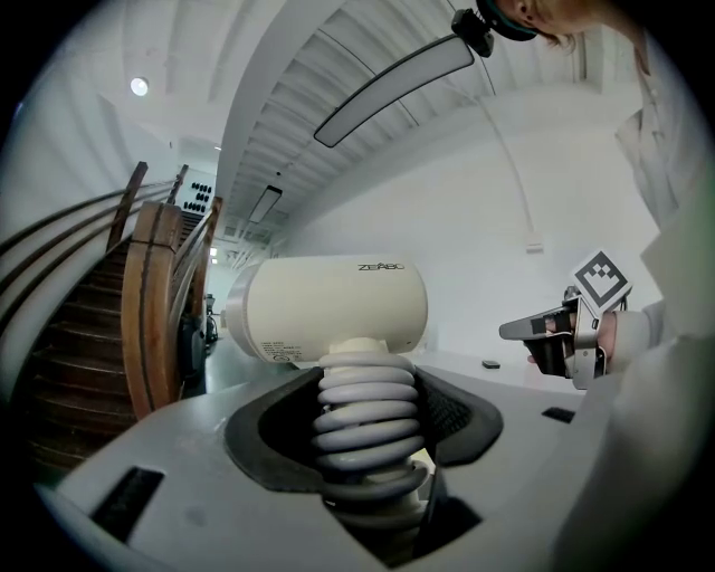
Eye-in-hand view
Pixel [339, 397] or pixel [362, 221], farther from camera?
pixel [362, 221]
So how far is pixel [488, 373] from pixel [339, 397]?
0.76 m
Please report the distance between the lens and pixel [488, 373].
0.53 m
